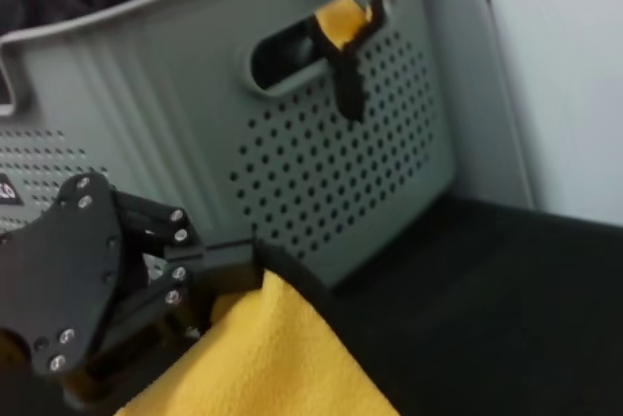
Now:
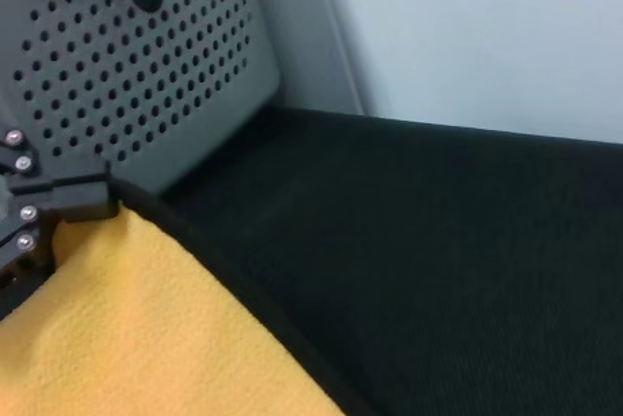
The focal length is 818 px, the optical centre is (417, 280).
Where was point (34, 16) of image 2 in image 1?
[251, 124]
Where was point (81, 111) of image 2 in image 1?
[284, 207]
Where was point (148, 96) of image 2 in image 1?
[341, 192]
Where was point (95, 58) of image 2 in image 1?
[299, 160]
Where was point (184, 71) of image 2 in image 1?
[374, 168]
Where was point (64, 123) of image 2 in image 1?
[268, 218]
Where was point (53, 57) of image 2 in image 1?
[264, 159]
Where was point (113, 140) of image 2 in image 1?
[308, 232]
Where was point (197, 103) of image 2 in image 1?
[382, 197]
